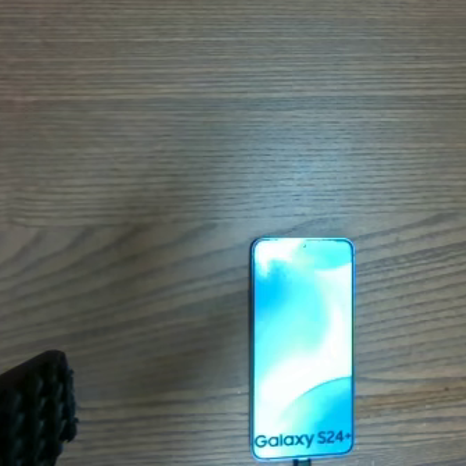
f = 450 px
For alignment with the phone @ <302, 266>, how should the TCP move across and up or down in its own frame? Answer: right 0.7 centimetres / down 10.5 centimetres
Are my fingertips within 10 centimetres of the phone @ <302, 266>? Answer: no
